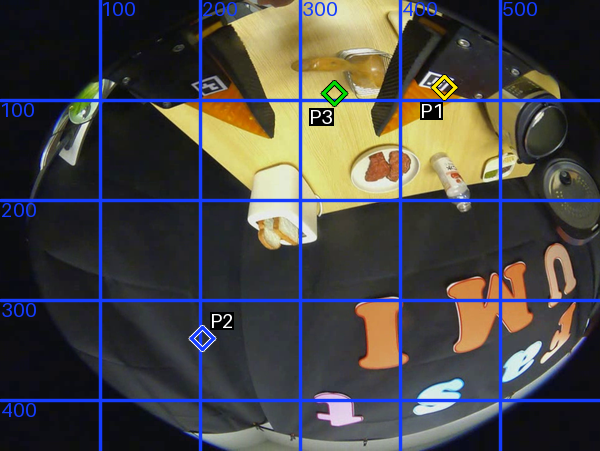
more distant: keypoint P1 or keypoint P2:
keypoint P2
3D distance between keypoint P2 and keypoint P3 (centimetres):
90
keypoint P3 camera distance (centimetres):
30
